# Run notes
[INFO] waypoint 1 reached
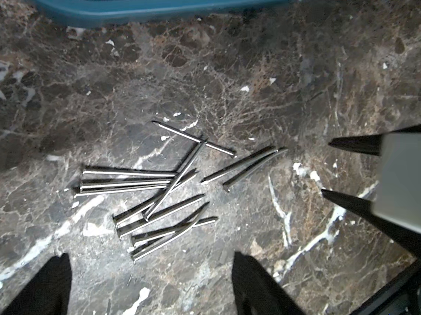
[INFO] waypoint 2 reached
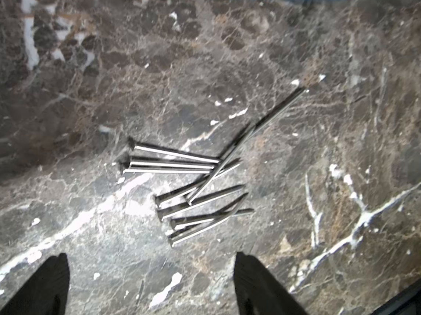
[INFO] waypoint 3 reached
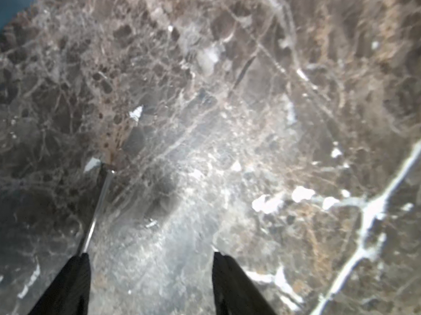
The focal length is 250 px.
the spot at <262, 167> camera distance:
138 mm
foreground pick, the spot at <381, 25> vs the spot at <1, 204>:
The spot at <1, 204>
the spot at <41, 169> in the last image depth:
93 mm
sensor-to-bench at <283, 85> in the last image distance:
131 mm
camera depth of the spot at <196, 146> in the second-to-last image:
180 mm
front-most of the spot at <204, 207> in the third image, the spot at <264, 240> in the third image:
The spot at <204, 207> in the third image
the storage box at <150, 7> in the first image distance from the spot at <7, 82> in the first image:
100 mm
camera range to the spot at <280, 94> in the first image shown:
234 mm
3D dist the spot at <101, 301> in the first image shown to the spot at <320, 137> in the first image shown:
232 mm
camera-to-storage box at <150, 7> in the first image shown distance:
97 mm
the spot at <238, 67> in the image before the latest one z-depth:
184 mm
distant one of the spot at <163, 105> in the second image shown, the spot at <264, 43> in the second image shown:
The spot at <264, 43> in the second image shown
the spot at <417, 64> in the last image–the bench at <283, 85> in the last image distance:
83 mm
